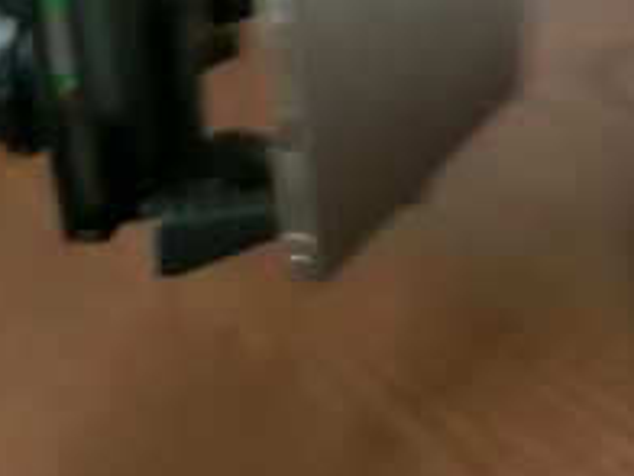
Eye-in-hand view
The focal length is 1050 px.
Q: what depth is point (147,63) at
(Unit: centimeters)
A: 28.5 centimeters.
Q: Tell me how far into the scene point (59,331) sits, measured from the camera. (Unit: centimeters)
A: 69.9 centimeters.
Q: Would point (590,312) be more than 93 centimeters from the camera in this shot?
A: No.
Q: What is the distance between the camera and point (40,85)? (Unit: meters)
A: 0.275 meters.
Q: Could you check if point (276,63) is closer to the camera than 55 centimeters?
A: Yes.
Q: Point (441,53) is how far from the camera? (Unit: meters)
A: 0.280 meters.
